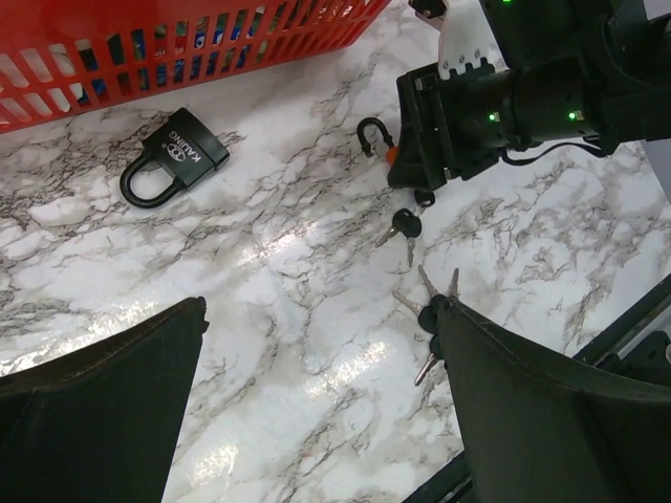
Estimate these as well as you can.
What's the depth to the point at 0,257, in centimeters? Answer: approx. 30.5 cm
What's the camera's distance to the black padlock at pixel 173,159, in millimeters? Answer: approx. 336 mm
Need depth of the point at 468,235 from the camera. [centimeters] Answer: approx. 46.3 cm
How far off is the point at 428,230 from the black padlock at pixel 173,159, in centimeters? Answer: approx. 26.2 cm
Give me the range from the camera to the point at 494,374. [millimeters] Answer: approx. 97 mm
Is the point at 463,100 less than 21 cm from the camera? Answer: no
